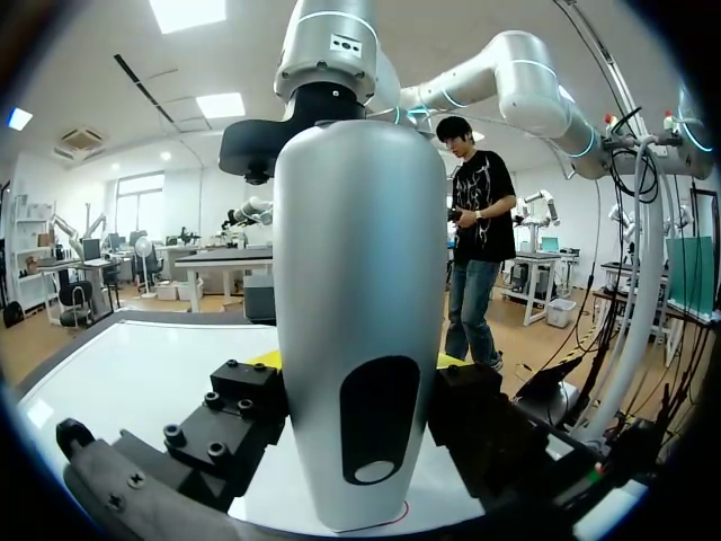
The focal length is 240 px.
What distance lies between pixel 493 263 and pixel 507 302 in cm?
239.1

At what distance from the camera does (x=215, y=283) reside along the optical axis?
322.7 cm

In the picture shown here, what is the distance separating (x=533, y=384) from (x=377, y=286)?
3.039 ft

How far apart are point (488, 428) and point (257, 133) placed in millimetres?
194

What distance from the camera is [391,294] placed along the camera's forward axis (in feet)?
0.204

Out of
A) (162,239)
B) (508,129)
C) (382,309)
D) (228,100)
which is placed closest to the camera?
(382,309)

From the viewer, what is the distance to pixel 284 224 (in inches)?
2.61

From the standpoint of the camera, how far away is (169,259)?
2946 millimetres

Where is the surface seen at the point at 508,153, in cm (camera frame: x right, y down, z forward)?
(297.6, -218.7, 371.2)

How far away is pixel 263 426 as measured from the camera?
60 mm

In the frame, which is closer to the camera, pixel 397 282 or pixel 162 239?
pixel 397 282

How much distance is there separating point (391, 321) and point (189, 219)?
5.385m

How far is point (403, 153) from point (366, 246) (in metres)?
0.028

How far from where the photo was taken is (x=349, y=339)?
6.2 cm

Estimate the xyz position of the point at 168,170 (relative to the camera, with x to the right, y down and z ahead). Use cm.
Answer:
(-421.0, -204.2, 369.4)

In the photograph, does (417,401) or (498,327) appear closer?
(417,401)

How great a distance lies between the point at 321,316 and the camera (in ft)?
0.205

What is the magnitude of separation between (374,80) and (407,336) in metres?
0.209

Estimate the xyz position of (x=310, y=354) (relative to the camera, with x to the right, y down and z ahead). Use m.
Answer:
(-0.014, 0.026, 0.065)

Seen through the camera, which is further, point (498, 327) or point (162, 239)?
point (162, 239)

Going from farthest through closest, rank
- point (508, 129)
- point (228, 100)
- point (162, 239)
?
1. point (162, 239)
2. point (508, 129)
3. point (228, 100)

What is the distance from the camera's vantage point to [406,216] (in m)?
0.062

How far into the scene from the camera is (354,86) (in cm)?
16.1
